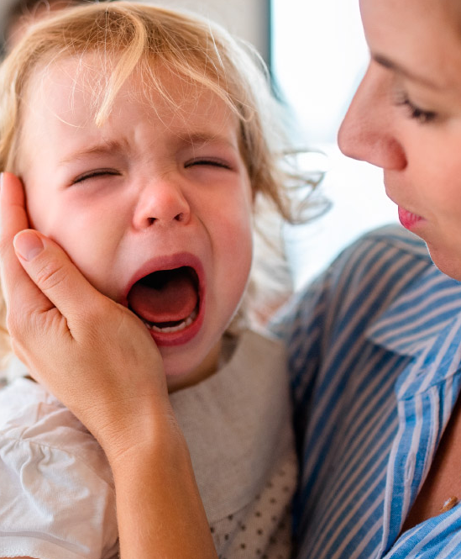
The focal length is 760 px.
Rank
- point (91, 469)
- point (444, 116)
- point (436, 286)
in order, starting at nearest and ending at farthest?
point (444, 116)
point (91, 469)
point (436, 286)

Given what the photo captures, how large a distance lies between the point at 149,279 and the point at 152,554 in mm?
459

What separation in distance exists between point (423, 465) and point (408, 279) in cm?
36

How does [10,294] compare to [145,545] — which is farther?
[10,294]

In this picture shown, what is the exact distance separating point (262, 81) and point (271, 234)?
334mm

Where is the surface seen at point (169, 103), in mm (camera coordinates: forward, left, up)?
(1035, 84, 240)

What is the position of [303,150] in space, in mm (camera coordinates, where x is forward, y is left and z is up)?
(1452, -141, 250)

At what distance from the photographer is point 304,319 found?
4.30 ft

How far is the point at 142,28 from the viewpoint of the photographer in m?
1.07

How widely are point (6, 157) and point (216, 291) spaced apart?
399 mm

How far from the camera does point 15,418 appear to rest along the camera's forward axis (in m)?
0.99

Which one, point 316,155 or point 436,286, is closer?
point 436,286

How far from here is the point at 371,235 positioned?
1285 mm

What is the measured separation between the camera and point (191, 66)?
3.58ft

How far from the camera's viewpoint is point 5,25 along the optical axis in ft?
11.6

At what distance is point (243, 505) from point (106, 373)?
0.32 m

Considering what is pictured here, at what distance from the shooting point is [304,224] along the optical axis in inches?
56.7

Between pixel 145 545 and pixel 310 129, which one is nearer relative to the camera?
pixel 145 545

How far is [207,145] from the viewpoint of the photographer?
109 centimetres

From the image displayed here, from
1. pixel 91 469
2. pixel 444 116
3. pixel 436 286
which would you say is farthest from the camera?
pixel 436 286

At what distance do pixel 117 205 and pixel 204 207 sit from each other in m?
0.12

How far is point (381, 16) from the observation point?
0.73 m

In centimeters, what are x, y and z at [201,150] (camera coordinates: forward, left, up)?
(108, 4, 18)
